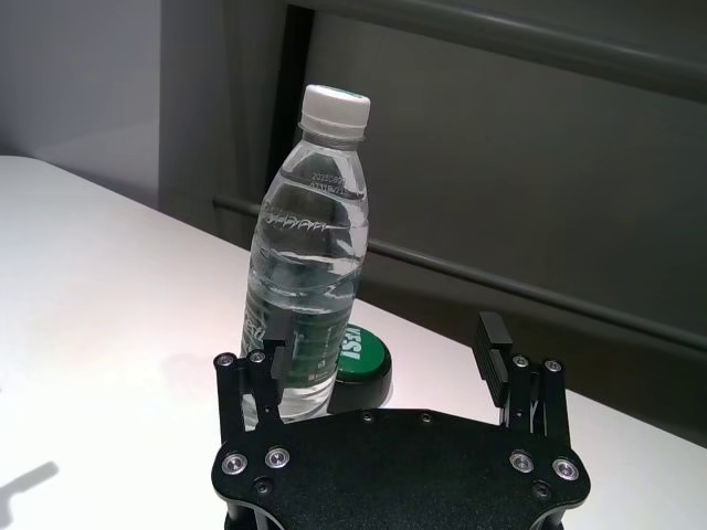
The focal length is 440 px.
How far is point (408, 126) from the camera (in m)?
0.827
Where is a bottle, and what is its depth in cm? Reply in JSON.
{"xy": [307, 248], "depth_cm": 21.6}
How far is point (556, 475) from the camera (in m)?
0.100
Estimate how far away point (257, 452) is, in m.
0.103
